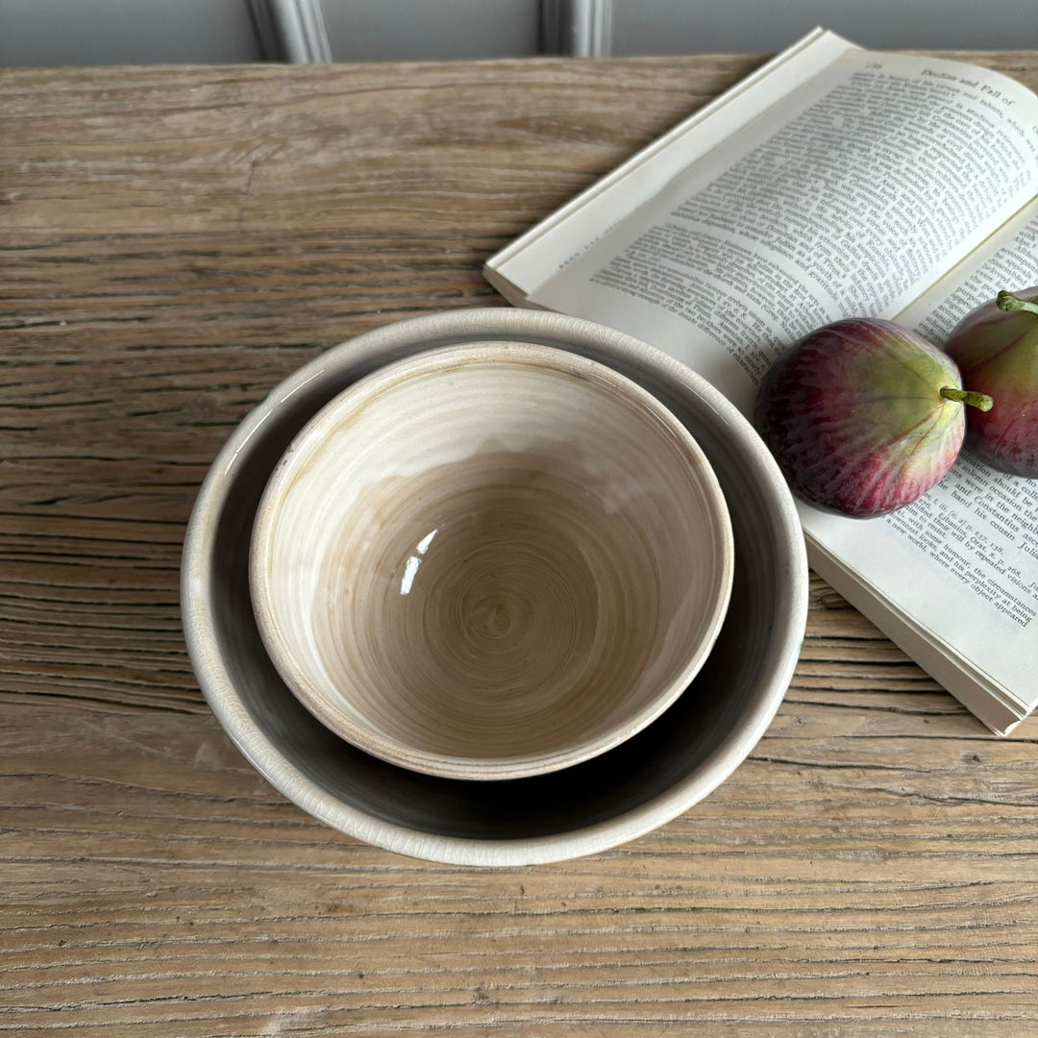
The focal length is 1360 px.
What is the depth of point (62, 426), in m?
0.427
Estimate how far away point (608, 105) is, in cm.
49.5
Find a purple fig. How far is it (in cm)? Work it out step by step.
Location: (863, 415)
Edges: (754, 415), (989, 405)
Size in the image = √((989 − 754)² + (415 − 405)²) = 235 px
True size ≈ 6.5 cm
Distance from the camera = focal length × true size / size in the image = 1360 × 6.5 / 235 = 37.6 cm
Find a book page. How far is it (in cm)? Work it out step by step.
Location: (656, 166)
Edges: (494, 284), (837, 36)
Size in the image = √((837 − 494)² + (284 − 36)²) = 423 px
True size ≈ 14.8 cm
Distance from the camera = focal length × true size / size in the image = 1360 × 14.8 / 423 = 47.6 cm
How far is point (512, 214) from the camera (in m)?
0.469
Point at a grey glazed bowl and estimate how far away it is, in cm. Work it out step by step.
Location: (519, 802)
Edges: (186, 625), (800, 635)
Size in the image = √((800 − 186)² + (635 − 625)²) = 614 px
True size ≈ 15.0 cm
Distance from the camera = focal length × true size / size in the image = 1360 × 15.0 / 614 = 33.2 cm
